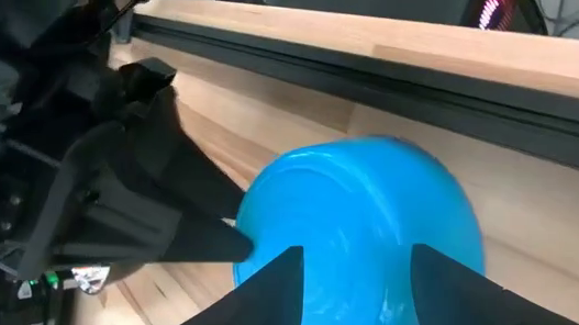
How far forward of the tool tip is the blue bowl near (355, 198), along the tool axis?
2.3 centimetres.
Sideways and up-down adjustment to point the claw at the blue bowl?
0.0 centimetres to the left and 1.1 centimetres up.
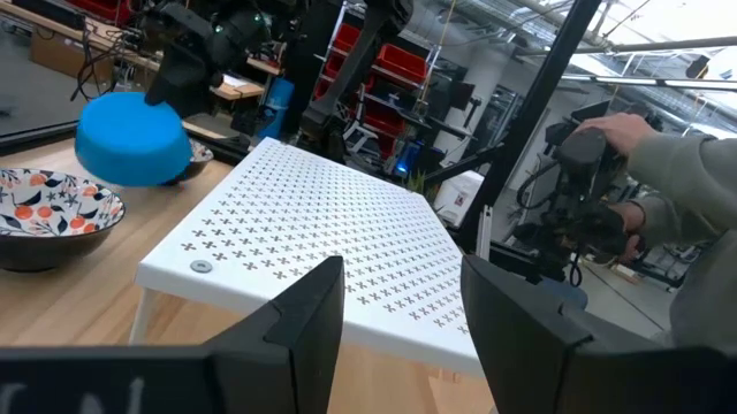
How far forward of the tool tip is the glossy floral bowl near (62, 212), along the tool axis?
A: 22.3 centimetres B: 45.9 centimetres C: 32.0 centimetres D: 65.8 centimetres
A
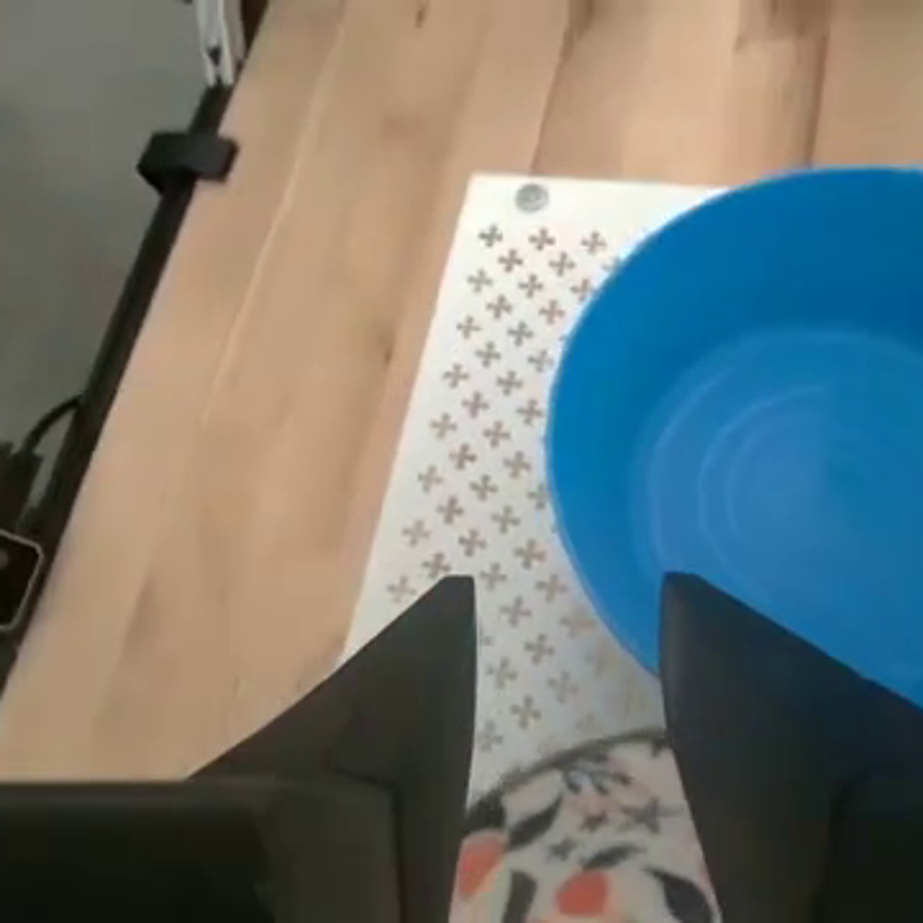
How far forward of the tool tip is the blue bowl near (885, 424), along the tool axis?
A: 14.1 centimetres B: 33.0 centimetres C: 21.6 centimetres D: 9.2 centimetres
D
